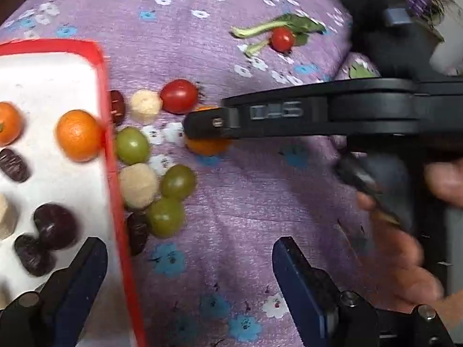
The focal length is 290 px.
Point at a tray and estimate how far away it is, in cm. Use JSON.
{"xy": [59, 84], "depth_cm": 22.8}
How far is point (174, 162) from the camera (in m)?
0.22
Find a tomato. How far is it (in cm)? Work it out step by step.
Location: (178, 97)
Edges: (162, 101), (198, 91)
Size in the image = sqrt((198 - 162)**2 + (101 - 91)**2) = 37 px
True size ~ 3.0 cm
Depth = focal length * true size / size in the image = 290 * 3.0 / 37 = 23.5 cm
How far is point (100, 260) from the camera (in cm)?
10.7
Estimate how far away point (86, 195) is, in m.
0.19
